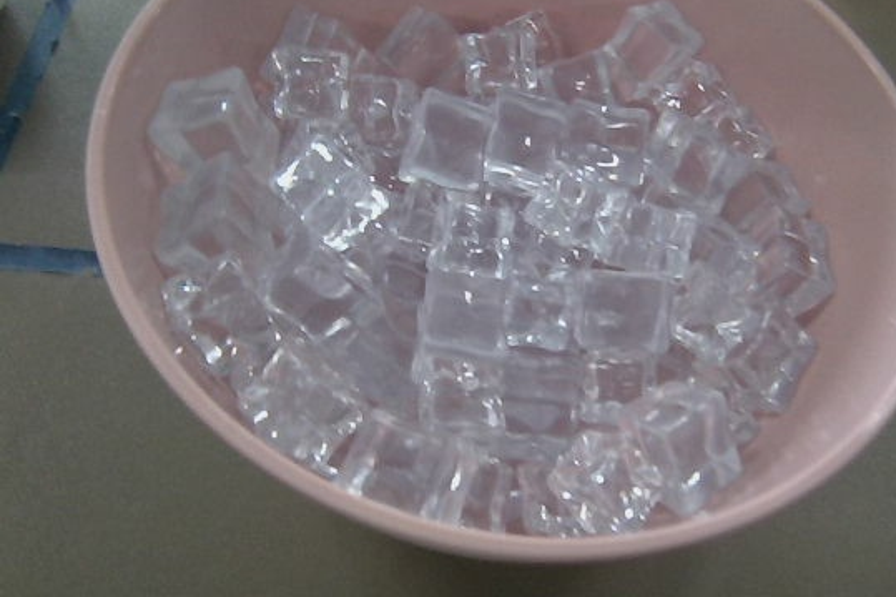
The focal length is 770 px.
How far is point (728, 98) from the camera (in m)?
0.24
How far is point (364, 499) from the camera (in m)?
0.14
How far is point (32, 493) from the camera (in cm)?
22.3
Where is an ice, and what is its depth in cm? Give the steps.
Position in the image: (208, 115)
Opposite edges: (150, 125), (269, 122)
Size in the image = √((269 - 150)² + (125 - 122)²) = 119 px
True size ≈ 2.8 cm
Depth = focal length · true size / size in the image = 770 · 2.8 / 119 = 18.1 cm
